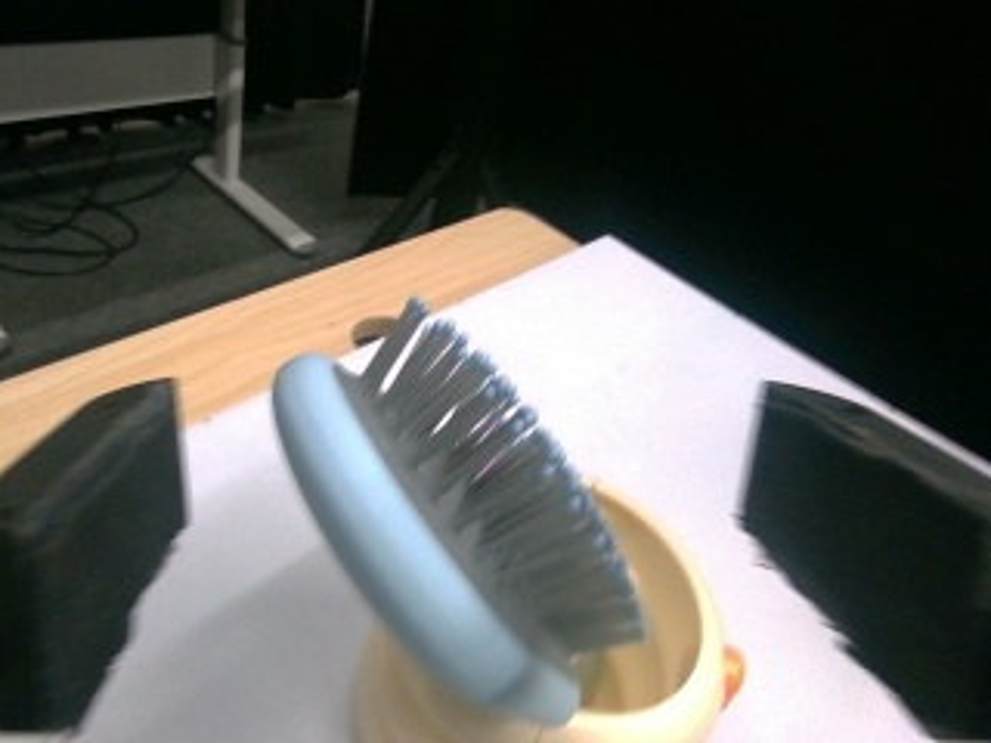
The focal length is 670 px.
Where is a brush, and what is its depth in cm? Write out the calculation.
Pixel: (447, 499)
Endpoints: (361, 590), (558, 446)
Apparent size = √((558 - 361)² + (590 - 446)²) = 244 px
Real size ≈ 3.6 cm
Distance from the camera = focal length × real size / apparent size = 670 × 3.6 / 244 = 9.9 cm
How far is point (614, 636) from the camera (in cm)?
13.1
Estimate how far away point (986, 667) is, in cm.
6.5
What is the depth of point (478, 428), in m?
0.103
